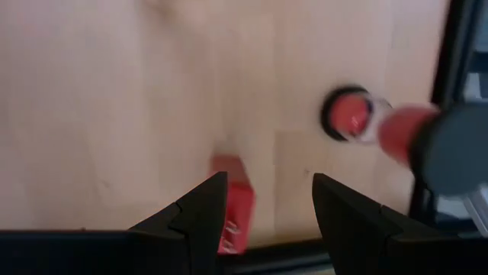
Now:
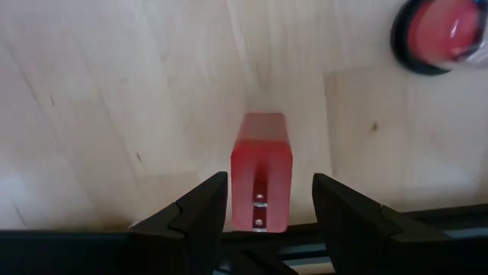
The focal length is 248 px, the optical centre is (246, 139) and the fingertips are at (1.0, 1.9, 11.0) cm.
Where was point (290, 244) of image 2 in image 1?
[242, 265]
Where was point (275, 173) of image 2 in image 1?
[239, 207]
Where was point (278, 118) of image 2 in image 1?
[238, 162]
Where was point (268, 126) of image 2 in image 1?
[232, 168]
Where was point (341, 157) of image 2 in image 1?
[282, 195]
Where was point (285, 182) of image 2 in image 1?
[245, 214]
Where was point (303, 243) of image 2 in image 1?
[252, 264]
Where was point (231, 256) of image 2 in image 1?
out of view
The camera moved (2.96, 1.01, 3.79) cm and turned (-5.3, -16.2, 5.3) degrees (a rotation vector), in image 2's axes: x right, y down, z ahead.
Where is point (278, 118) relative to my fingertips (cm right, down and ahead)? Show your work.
In image 1: (238, 162)
Lens distortion: small
Without the rotation = (238, 162) rotated by (5.3, 16.2, -5.3) degrees = (310, 137)
Shift in x = 310 - 278 = 32 px
Pixels from centre = 310 - 246 = 64 px
Depth = (focal length * move right - pixels from centre * move ahead) / shift = (248 * 2.96 - 64 * 3.79) / 32 = (734.08 - 242.56) / 32 = 491.52 / 32 = 15.4 cm
Right of the camera = (x - centre x) * depth / focal length = (278 - 246) * 15.4 / 248 = 2.0 cm
Down from the camera = (y - centre y) * depth / focal length = (118 - 139) * 15.4 / 248 = -1.3 cm
From the fingertips = (right, down, depth) - fingertips = (2.0, -1.3, 15.4) - (1.0, 1.9, 11.0) = (1.0, -3.2, 4.4) cm
Would closing now pinch that exact spot? no
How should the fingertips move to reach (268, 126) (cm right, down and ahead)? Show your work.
In image 1: (232, 168)
Lens distortion: small
Without the rotation = (232, 168) rotated by (5.3, 16.2, -5.3) degrees = (305, 143)
Shift in x = 305 - 268 = 37 px
Pixels from centre = 305 - 246 = 59 px
Depth = (focal length * move right - pixels from centre * move ahead) / shift = (248 * 2.96 - 59 * 3.79) / 37 = (734.08 - 223.61) / 37 = 510.47 / 37 = 13.8 cm
Right of the camera = (x - centre x) * depth / focal length = (268 - 246) * 13.8 / 248 = 1.2 cm
Down from the camera = (y - centre y) * depth / focal length = (126 - 139) * 13.8 / 248 = -0.7 cm
From the fingertips = (right, down, depth) - fingertips = (1.2, -0.7, 13.8) - (1.0, 1.9, 11.0) = (0.2, -2.6, 2.8) cm
Would closing now pinch that exact spot? no
